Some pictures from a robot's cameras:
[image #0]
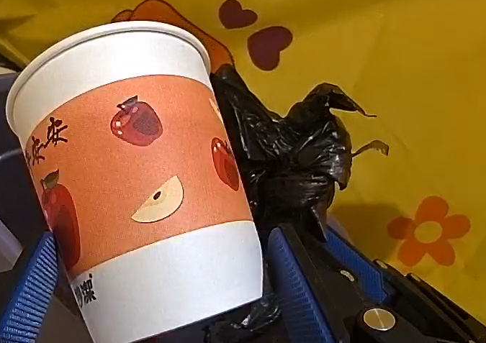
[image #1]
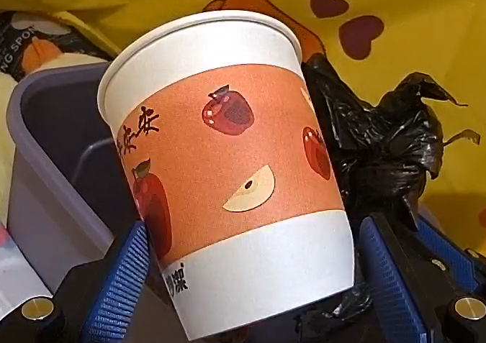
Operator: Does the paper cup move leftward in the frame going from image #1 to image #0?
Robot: yes
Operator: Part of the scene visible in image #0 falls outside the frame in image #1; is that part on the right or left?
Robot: right
